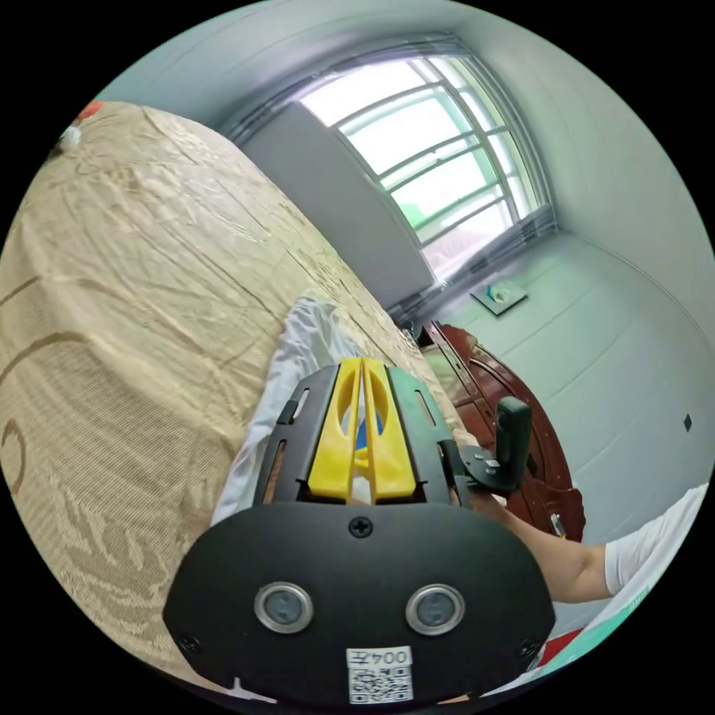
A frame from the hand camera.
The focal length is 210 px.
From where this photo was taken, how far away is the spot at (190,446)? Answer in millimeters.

It's 210 mm away.

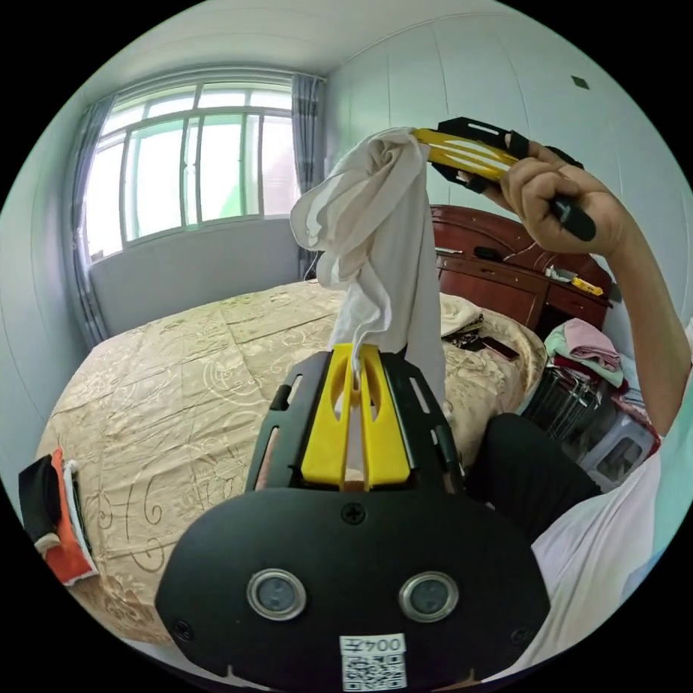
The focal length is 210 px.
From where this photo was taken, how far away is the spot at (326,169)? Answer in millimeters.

It's 2481 mm away.

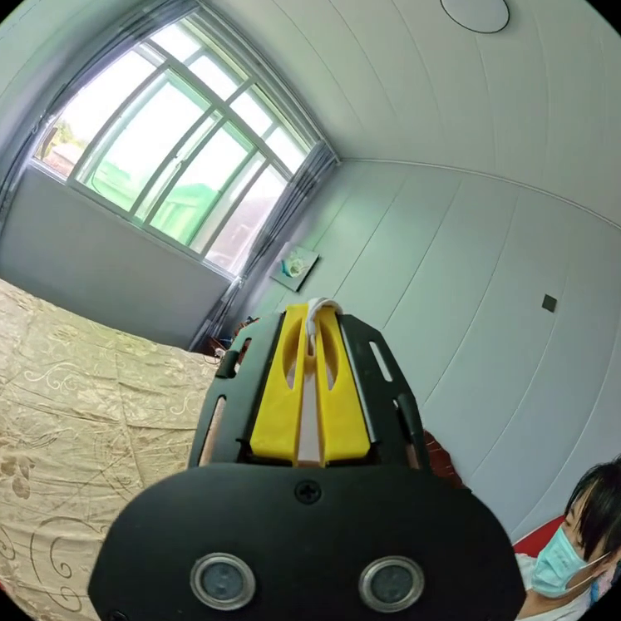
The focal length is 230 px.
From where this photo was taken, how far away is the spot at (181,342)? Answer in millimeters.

It's 3158 mm away.

